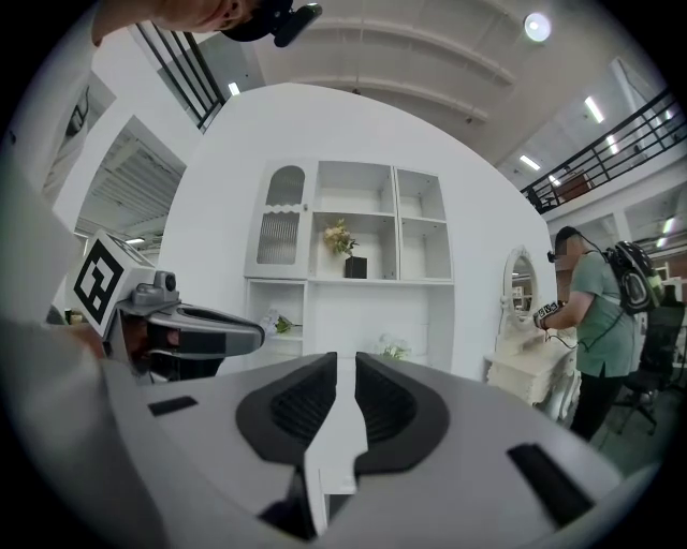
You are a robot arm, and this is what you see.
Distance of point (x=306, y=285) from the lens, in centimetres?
68.0 centimetres

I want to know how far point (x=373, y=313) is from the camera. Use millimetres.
924 millimetres

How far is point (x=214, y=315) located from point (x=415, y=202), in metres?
1.215 metres

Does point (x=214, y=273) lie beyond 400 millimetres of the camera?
yes

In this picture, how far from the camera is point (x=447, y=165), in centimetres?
110.8 centimetres

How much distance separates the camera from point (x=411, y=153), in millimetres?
1091 millimetres

